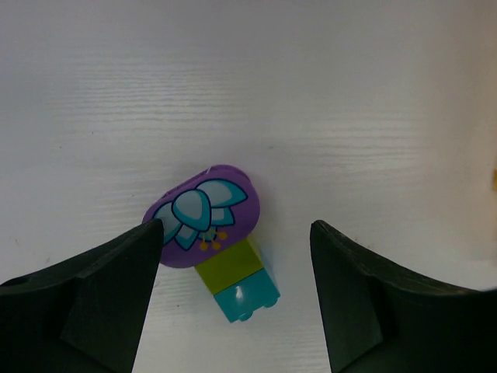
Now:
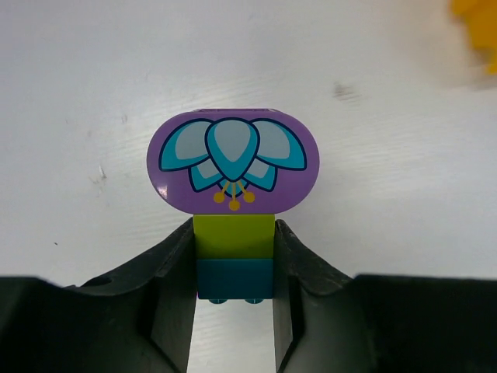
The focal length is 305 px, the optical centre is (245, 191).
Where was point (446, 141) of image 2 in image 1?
hidden
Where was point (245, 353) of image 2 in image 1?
out of view
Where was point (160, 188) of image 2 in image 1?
moved
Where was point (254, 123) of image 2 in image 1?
moved
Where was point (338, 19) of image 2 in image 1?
[372, 171]
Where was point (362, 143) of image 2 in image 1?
hidden
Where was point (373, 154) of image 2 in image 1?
hidden
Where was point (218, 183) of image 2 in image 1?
moved
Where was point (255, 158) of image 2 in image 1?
moved
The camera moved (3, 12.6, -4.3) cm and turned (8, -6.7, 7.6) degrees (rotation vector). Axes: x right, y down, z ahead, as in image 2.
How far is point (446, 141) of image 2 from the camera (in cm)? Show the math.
In image 1: hidden, so can't triangulate
Depth by eye: about 21.9 cm
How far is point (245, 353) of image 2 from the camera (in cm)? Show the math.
In image 1: out of view, so can't triangulate
Depth by eye: about 23.0 cm
